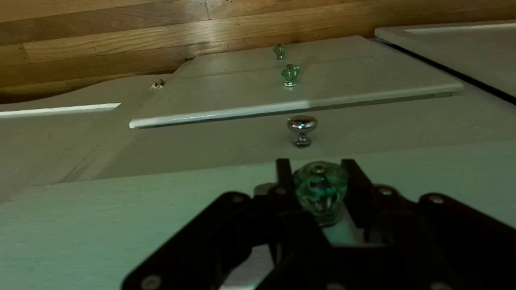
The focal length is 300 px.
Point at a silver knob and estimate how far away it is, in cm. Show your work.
Location: (302, 130)
Endpoints: (302, 115), (302, 147)
Size in pixels = 147 − 115 = 32 px
True size ≈ 3.2 cm
Depth = focal length × true size ÷ size in pixels = 300 × 3.2 ÷ 32 = 30.0 cm
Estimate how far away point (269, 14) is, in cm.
80.0
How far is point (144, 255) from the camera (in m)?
0.192
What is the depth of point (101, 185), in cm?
28.1
